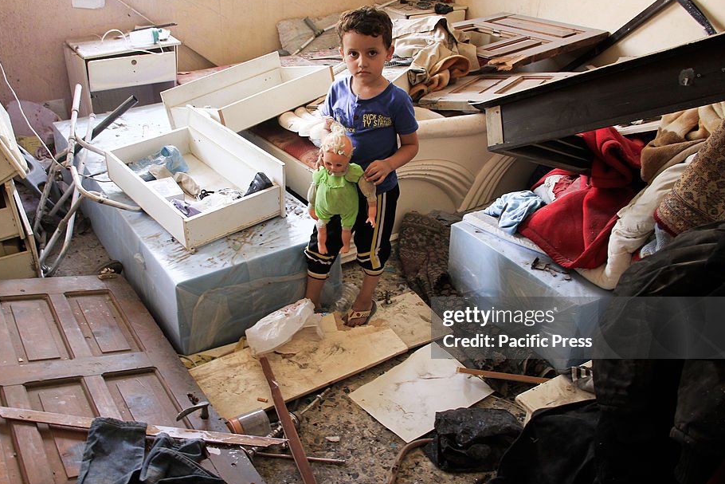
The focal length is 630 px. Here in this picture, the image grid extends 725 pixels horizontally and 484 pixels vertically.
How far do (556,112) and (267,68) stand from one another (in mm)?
2096

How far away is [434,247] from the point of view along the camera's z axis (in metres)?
3.24

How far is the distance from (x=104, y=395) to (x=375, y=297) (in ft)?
4.32

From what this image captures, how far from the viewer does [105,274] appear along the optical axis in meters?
2.72

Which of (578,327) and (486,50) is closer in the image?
(578,327)

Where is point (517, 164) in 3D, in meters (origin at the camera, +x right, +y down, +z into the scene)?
(0.89, -0.44, 3.61)

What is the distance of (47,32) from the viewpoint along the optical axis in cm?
384

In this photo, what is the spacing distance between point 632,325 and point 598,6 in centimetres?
333

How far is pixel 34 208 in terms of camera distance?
10.5 ft

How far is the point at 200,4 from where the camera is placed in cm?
425

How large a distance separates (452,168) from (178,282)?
167cm

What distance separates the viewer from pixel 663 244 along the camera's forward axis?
2.16 meters

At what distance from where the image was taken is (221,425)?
82.2 inches

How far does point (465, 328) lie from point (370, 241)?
63 cm

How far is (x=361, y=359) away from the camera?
2.59m

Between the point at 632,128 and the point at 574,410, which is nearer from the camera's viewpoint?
the point at 574,410

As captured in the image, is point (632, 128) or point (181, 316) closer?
point (181, 316)

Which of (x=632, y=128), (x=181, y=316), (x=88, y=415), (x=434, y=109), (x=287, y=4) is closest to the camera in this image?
(x=88, y=415)

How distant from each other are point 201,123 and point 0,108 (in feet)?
3.11

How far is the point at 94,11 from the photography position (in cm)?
394

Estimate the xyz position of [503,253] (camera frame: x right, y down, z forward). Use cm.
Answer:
(61, 5, 274)

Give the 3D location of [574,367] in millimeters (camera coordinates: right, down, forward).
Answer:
(726, 432, 2177)

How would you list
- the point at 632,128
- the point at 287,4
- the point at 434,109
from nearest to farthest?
the point at 632,128, the point at 434,109, the point at 287,4
